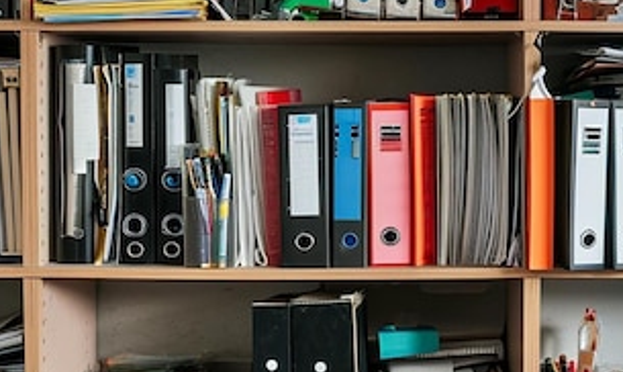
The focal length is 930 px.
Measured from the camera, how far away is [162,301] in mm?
2109

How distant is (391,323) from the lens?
2.06 m

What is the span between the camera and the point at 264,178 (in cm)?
175

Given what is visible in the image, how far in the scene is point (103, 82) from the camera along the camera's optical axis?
175cm

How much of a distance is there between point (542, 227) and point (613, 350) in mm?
559

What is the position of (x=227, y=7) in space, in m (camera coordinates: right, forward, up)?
(-0.16, 1.78, 0.34)

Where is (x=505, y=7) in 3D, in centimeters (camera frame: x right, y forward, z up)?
(36, 170, 33)

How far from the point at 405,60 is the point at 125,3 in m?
0.64

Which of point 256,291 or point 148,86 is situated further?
point 256,291

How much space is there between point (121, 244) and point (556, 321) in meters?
0.95

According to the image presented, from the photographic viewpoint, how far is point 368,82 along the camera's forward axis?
2.06 meters

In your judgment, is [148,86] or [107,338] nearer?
[148,86]

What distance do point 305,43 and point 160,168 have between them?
1.50ft

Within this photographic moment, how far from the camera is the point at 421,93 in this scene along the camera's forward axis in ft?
6.71

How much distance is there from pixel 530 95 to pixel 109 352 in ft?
3.61

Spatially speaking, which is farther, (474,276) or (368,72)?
(368,72)

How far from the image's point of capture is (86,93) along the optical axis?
1.75 m

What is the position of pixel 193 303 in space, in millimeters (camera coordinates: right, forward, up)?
(-261, 2106, -261)

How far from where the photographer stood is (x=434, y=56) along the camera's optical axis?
6.67 ft

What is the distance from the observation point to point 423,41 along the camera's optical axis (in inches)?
77.1

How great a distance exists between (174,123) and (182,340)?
1.89 ft
